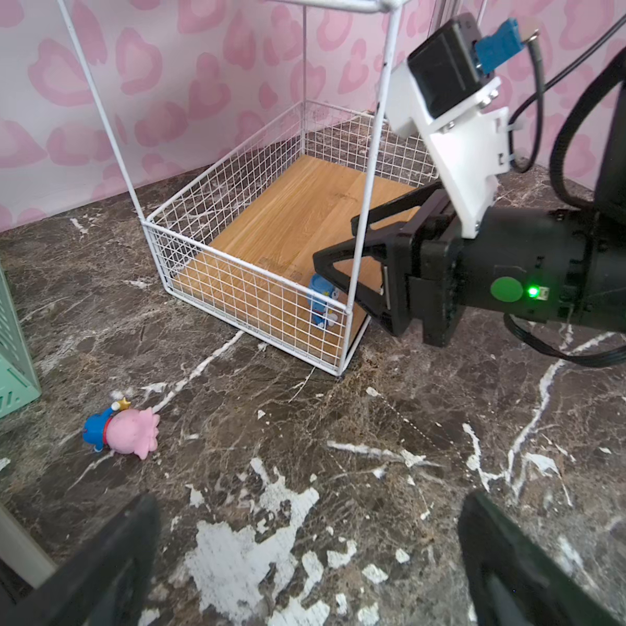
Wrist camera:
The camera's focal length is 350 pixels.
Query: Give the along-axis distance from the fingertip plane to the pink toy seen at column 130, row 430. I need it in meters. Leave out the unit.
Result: 0.124
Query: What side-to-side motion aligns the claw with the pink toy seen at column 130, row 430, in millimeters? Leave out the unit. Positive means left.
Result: 124
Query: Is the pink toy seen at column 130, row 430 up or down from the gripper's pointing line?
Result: down
